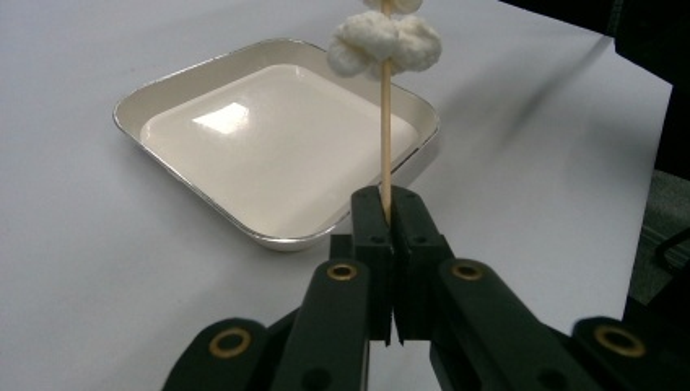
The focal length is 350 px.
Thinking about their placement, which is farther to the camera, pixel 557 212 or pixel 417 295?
pixel 557 212

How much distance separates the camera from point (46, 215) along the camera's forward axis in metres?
0.161

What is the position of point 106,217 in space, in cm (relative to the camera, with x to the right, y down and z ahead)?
(-11.2, 1.1, 16.5)

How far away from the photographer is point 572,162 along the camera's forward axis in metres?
0.238

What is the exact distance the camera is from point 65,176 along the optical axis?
17.8 cm

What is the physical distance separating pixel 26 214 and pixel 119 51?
160 millimetres

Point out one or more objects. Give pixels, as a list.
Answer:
- thin wooden skewer (386, 139)

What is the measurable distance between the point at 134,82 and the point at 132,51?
46 mm

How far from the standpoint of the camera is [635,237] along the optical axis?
19.7 centimetres

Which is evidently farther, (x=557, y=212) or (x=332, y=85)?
(x=332, y=85)

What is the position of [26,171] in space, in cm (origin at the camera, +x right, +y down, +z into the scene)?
(-16.1, -1.2, 17.7)

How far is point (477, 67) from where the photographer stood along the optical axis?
32.0 cm

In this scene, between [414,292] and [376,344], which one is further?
[376,344]

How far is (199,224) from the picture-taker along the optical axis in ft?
0.554

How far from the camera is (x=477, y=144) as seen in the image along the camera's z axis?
0.785ft

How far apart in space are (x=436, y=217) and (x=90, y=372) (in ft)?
0.530

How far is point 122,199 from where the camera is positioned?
173mm

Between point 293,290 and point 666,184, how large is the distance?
1500mm
